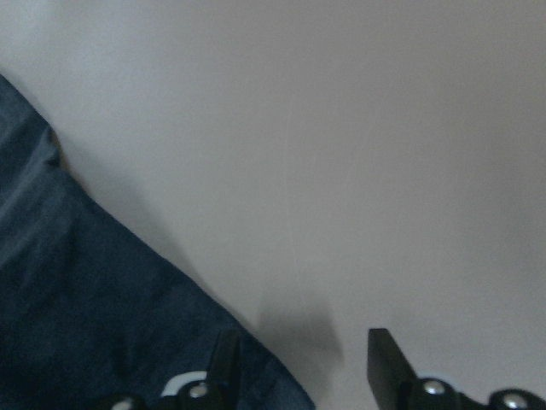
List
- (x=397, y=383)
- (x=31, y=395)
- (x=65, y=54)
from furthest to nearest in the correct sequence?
(x=65, y=54) → (x=31, y=395) → (x=397, y=383)

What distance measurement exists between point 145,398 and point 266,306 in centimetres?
5.7

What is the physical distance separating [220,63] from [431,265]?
0.463 feet

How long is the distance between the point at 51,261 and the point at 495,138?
20.4cm

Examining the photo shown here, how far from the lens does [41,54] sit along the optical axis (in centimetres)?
21.6

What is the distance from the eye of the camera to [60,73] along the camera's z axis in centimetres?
21.0

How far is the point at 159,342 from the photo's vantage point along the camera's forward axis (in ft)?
0.514

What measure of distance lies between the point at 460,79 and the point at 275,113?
9.1 cm

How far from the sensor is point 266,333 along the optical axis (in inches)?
6.10

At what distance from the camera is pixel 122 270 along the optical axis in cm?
16.8

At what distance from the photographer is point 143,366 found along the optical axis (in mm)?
154

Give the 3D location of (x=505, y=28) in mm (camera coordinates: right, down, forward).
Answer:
(118, -89, 200)

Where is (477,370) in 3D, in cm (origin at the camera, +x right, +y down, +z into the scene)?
(7.7, 6.3, 14.9)

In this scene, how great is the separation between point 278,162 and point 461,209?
3.26 inches

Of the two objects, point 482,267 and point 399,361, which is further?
point 482,267

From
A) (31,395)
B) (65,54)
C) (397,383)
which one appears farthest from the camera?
(65,54)

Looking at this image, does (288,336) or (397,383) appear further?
(288,336)

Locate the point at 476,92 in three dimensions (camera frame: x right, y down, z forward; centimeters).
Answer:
(9.7, -5.3, 18.9)

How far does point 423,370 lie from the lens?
14.9cm

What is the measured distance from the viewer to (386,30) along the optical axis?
0.204 m

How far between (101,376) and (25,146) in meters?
0.117

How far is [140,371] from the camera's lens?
0.153 m

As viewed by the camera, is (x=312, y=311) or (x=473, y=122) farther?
(x=473, y=122)
